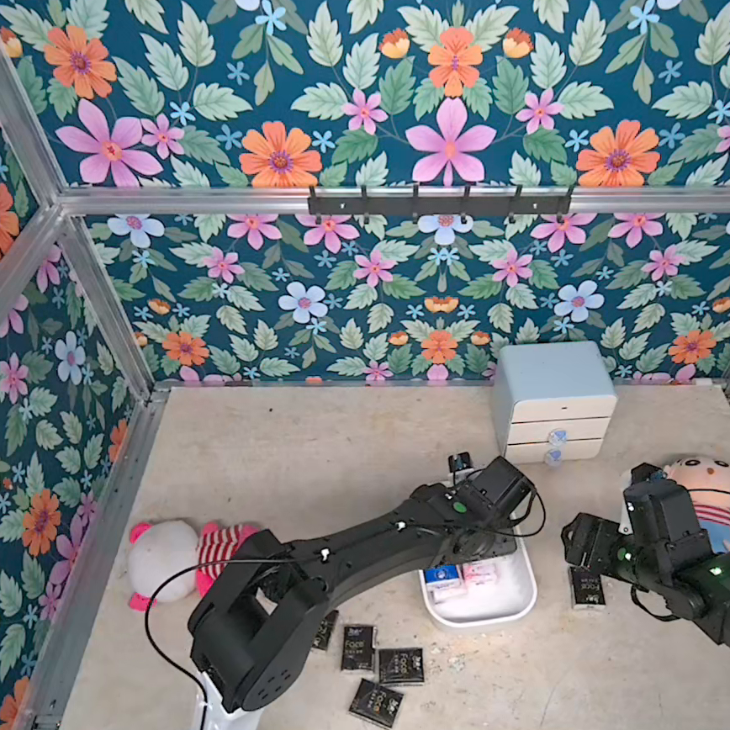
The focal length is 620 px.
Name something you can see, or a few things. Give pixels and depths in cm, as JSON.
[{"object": "black Face tissue pack", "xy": [405, 663], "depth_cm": 85.6}, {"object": "black Face tissue pack", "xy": [357, 654], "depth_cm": 86.7}, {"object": "black Face tissue pack bottom", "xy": [373, 700], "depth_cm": 82.5}]
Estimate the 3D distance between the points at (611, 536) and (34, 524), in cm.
83.6
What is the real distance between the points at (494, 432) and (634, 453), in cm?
26.1
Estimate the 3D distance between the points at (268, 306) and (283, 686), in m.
0.764
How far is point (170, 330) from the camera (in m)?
1.167
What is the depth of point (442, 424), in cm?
116.7
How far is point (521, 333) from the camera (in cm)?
117.8
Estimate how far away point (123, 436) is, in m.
1.205
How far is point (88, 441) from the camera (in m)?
1.089
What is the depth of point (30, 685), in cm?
91.5
